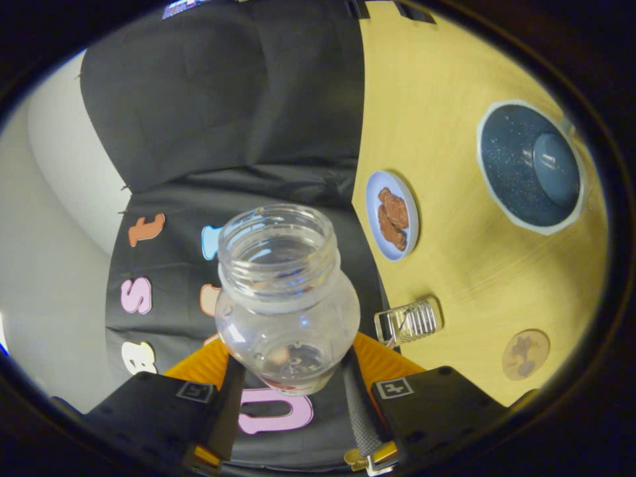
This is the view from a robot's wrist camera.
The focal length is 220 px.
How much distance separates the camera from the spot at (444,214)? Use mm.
Maybe 292 mm.
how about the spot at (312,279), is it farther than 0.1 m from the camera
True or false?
false
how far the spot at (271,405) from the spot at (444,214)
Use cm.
roughly 76.3 cm
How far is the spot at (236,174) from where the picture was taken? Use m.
About 1.013 m.
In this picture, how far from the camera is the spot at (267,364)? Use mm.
The spot at (267,364) sits about 82 mm away.
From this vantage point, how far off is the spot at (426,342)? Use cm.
The depth is 34.8 cm.
